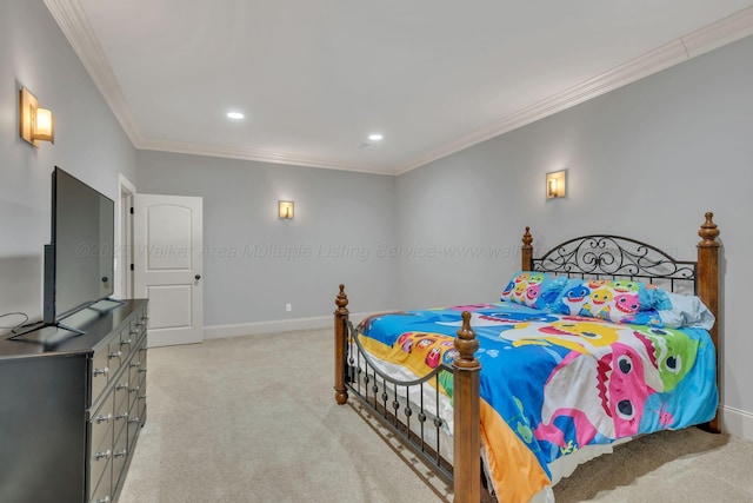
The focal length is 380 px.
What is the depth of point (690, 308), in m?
2.469
